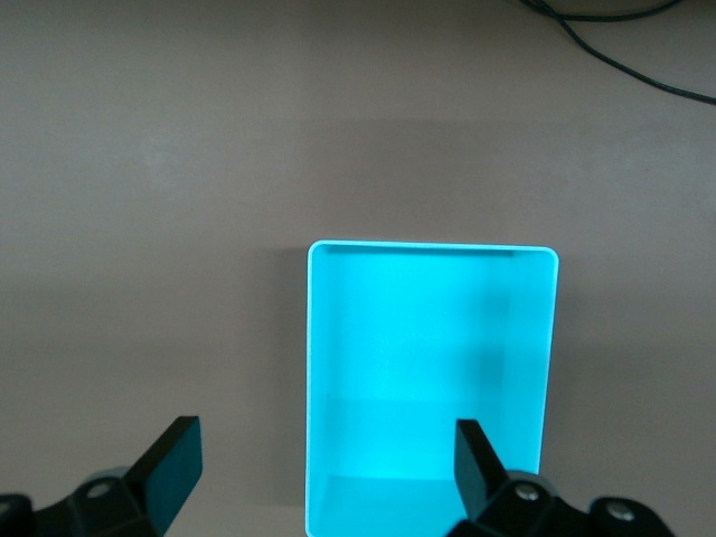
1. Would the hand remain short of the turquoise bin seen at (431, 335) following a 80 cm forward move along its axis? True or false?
false
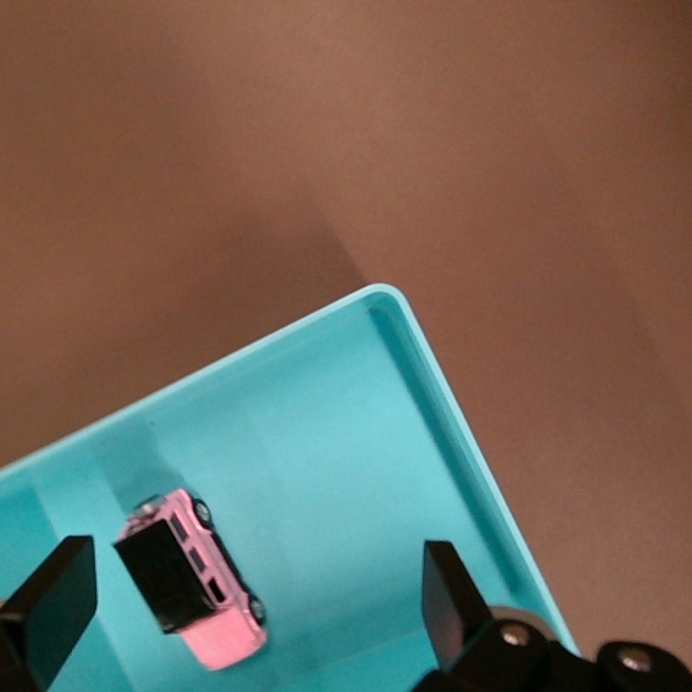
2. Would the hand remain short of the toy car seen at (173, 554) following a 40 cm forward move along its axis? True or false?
false
